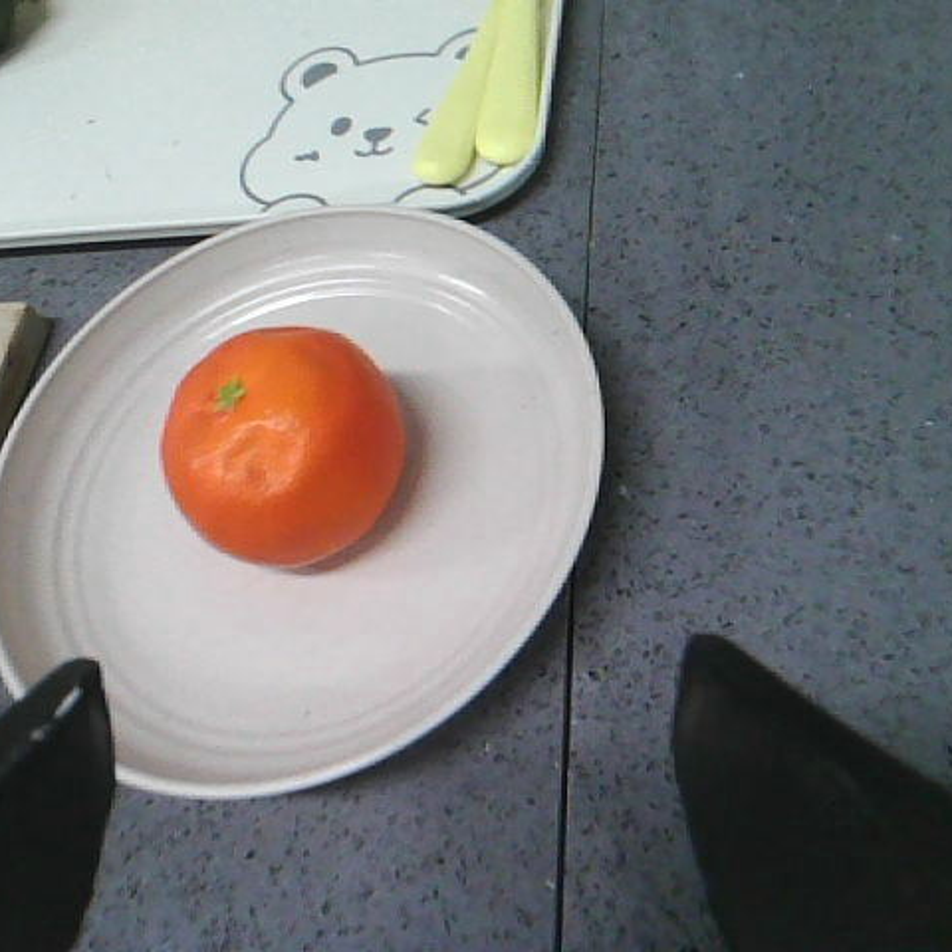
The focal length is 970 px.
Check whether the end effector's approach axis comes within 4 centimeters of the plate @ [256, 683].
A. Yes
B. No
B
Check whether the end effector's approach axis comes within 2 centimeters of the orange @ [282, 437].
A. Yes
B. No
B
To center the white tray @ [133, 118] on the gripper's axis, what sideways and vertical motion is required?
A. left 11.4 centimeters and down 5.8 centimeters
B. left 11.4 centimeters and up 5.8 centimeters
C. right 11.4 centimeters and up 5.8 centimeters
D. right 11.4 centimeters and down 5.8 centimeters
B
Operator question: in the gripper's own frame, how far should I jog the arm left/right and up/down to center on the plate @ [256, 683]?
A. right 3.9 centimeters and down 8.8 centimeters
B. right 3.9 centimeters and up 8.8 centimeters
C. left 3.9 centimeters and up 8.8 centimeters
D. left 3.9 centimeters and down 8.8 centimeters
D
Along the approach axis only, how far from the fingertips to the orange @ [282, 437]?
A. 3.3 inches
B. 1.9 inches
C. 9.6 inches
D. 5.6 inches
D
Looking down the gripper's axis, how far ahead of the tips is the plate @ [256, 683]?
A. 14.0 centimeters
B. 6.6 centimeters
A
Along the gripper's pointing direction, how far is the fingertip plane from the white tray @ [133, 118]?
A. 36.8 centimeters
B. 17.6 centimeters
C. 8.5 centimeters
A
